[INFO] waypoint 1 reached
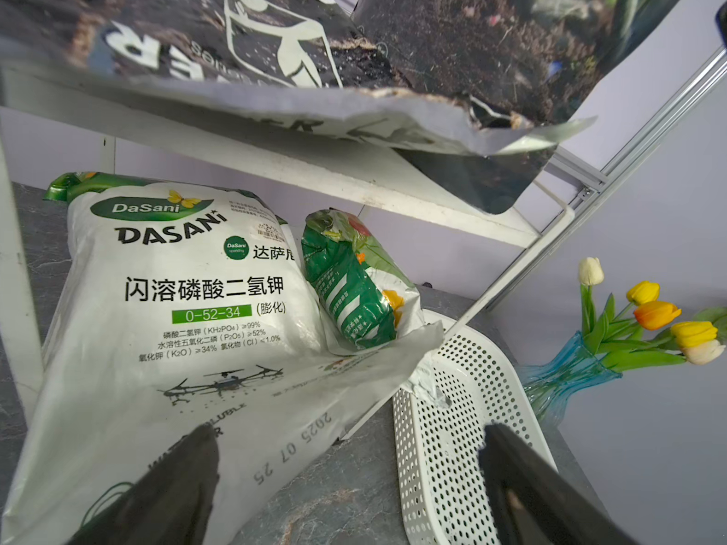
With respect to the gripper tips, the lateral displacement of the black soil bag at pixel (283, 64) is 25 millimetres to the left.
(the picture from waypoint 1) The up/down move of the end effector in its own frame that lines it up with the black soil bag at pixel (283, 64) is 99 millimetres up.
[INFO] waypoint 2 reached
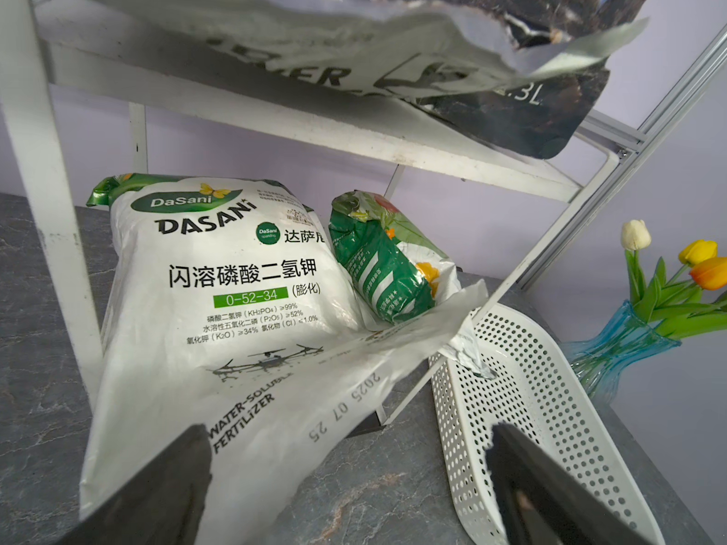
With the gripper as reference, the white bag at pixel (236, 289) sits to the left.
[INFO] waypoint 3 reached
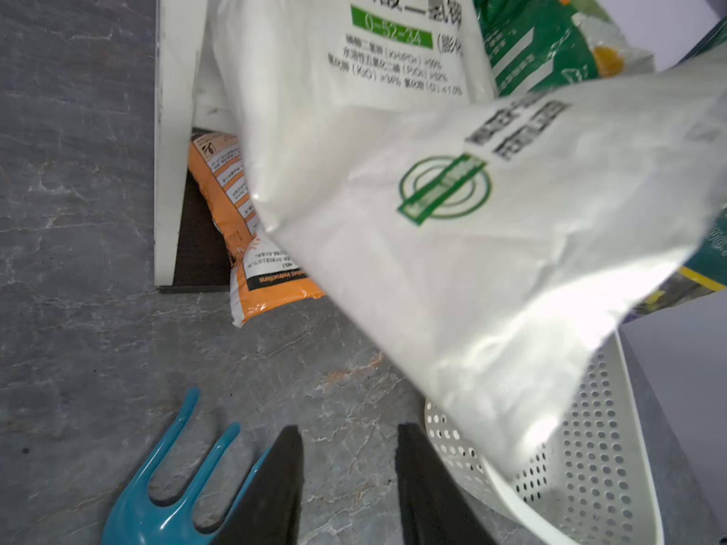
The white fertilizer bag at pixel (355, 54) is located 137 millimetres from the end effector's fingertips.
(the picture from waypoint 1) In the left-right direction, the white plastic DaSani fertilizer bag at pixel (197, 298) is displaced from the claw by 101 millimetres to the left.
